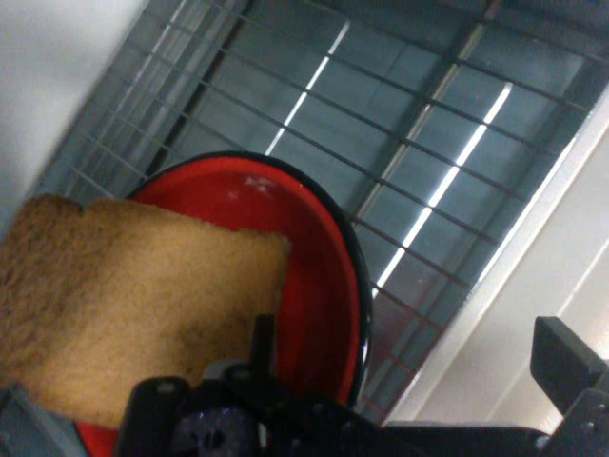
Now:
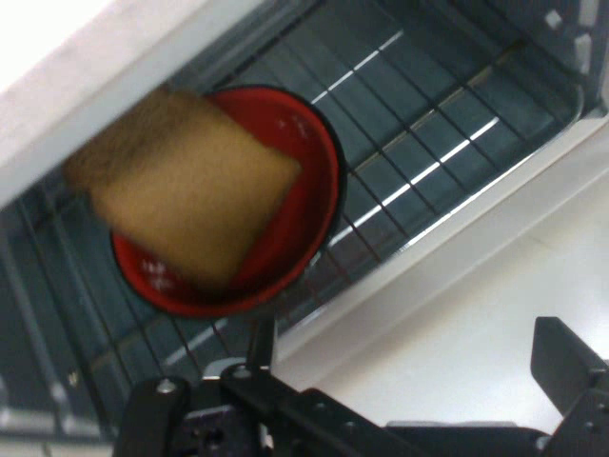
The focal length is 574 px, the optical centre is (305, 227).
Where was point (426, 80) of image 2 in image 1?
[401, 70]
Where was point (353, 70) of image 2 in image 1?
[308, 90]
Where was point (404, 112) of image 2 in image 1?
[389, 120]
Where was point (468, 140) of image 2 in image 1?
[484, 125]
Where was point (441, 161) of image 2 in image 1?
[458, 164]
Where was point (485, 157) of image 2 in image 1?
[515, 139]
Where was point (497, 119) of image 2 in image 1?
[510, 86]
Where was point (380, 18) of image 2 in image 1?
[317, 18]
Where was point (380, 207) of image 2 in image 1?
[405, 247]
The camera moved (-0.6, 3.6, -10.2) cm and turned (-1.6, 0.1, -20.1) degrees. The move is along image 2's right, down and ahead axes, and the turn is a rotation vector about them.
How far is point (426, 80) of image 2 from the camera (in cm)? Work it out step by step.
In image 1: (401, 70)
Lens distortion: small
Corrected for the turn = (401, 70) rotated by (1.6, -0.1, 20.1) degrees = (452, 96)
Parallax in x = 452 − 426 = 26 px
Pixels from centre = 452 − 305 = 147 px
Depth = (focal length × move right − pixels from centre × move ahead) ÷ parallax = (574 × (-0.6) − 147 × (-10.2)) ÷ 26 = (-344.4 − (-1499.4)) ÷ 26 = 1155 ÷ 26 = 44.4 cm
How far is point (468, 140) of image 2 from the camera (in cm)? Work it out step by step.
In image 1: (484, 125)
Lens distortion: small
Corrected for the turn = (484, 125) rotated by (1.6, -0.1, 20.1) degrees = (511, 177)
Parallax in x = 511 − 468 = 43 px
Pixels from centre = 511 − 305 = 206 px
Depth = (focal length × move right − pixels from centre × move ahead) ÷ parallax = (574 × (-0.6) − 206 × (-10.2)) ÷ 43 = (-344.4 − (-2101.2)) ÷ 43 = 1756.8 ÷ 43 = 40.9 cm
